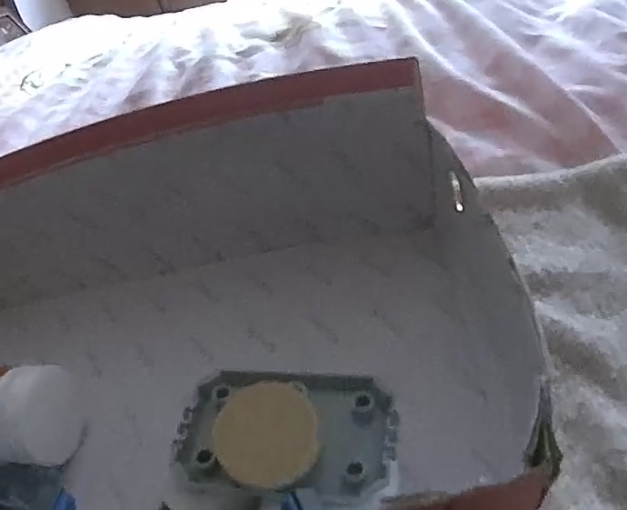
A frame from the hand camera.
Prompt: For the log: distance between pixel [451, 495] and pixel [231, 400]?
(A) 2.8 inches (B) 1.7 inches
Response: A

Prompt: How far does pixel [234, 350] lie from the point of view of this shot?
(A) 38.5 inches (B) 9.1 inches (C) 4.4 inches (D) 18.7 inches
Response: B

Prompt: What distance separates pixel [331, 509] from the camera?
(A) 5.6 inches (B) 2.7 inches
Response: A

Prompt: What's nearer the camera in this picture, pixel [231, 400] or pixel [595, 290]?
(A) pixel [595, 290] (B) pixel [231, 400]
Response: B

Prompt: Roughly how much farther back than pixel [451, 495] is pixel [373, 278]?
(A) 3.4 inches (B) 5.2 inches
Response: B

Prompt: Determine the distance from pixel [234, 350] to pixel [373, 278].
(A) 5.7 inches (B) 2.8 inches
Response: B

